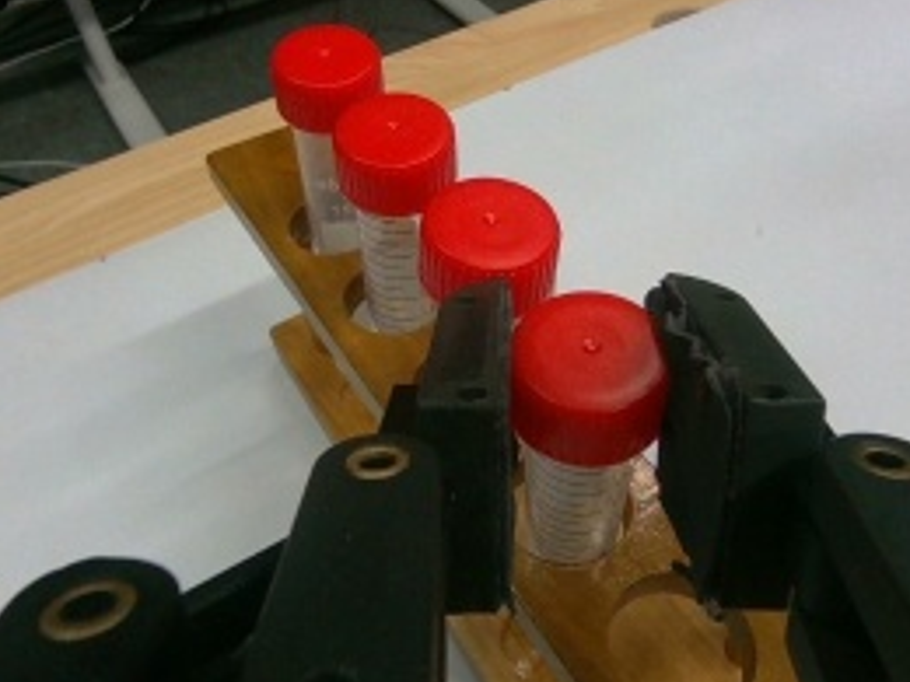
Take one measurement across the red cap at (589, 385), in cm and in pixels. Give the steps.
Real span ≈ 2.0 cm
Edges: (589, 292), (589, 463)
Apparent span = 463 − 292 = 171 px
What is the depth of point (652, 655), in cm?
11.6
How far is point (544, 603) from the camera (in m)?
0.120
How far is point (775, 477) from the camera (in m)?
0.073
